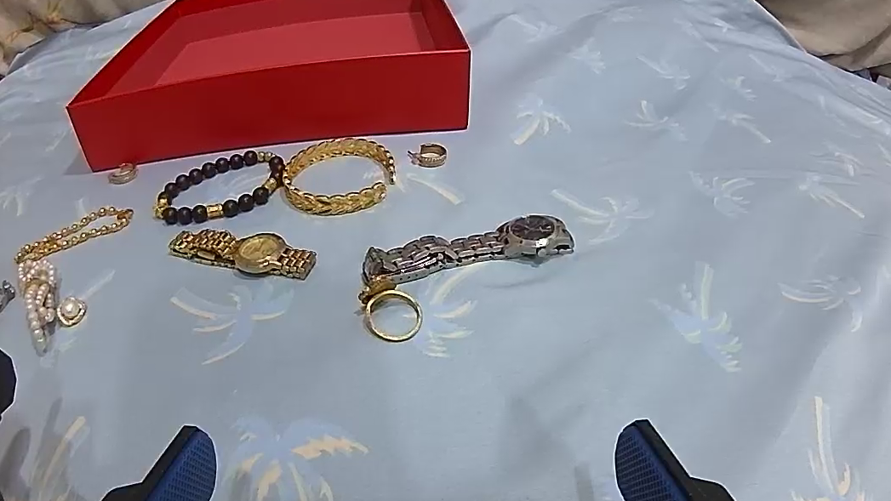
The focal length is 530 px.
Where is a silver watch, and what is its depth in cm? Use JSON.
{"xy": [524, 237], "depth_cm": 21.0}
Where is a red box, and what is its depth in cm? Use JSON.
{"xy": [339, 34], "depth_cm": 42.0}
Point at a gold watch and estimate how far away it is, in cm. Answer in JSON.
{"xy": [265, 253], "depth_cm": 20.9}
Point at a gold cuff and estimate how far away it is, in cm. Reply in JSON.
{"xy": [311, 203], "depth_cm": 23.6}
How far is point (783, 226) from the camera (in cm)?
23.0
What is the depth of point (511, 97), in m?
0.316
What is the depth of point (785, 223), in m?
0.232
